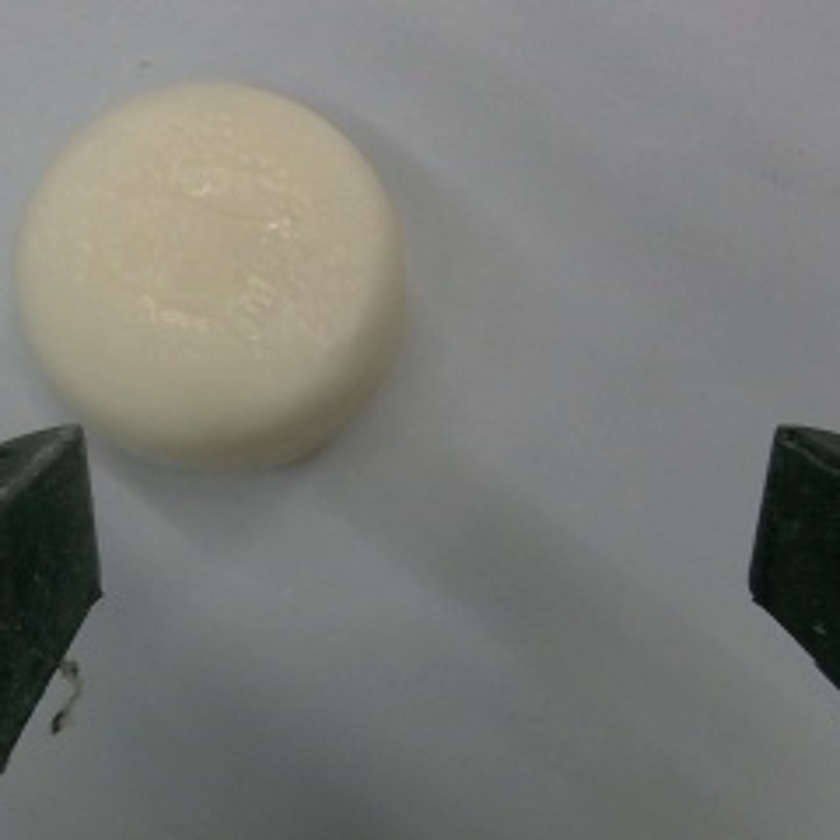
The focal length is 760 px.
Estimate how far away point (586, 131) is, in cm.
15.7
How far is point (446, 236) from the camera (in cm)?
15.4
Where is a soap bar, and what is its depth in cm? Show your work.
Pixel: (208, 271)
Opposite edges: (15, 276), (404, 276)
Apparent size = 404 - 15 = 389 px
Actual size ~ 6.2 cm
Distance = focal length * actual size / apparent size = 760 * 6.2 / 389 = 12.1 cm
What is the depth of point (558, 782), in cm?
13.6
